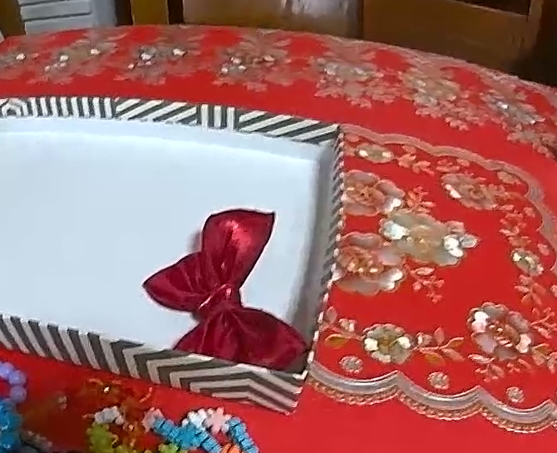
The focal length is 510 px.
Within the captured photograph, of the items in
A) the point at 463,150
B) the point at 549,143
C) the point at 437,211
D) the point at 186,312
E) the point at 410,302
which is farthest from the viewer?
the point at 549,143

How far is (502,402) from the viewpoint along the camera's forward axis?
10.42 inches

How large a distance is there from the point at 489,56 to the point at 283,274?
0.880 m

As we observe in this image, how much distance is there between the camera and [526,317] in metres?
0.318

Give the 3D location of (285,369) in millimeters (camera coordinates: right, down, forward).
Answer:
(4, 66, 233)

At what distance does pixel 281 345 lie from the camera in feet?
0.771

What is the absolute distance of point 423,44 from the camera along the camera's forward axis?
951 mm

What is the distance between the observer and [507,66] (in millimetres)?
972

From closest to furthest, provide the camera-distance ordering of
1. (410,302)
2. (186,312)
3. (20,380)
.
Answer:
(20,380), (186,312), (410,302)

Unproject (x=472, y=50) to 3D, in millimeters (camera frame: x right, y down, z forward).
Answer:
(402, -374, 956)

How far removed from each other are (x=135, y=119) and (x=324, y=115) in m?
0.174

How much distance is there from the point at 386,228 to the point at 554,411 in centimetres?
16.8

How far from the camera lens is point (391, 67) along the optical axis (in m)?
0.599

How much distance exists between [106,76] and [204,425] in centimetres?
42.5

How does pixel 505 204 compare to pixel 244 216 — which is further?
pixel 505 204

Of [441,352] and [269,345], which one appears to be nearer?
[269,345]

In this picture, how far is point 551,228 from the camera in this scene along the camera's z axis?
1.312 feet

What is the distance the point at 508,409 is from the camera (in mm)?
262

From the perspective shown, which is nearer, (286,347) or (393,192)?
(286,347)

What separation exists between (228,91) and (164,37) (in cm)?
18.1

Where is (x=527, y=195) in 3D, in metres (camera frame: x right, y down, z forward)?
(0.226, -0.041, 0.430)

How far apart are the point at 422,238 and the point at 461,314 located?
0.068 meters

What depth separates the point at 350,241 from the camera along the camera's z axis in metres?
0.347
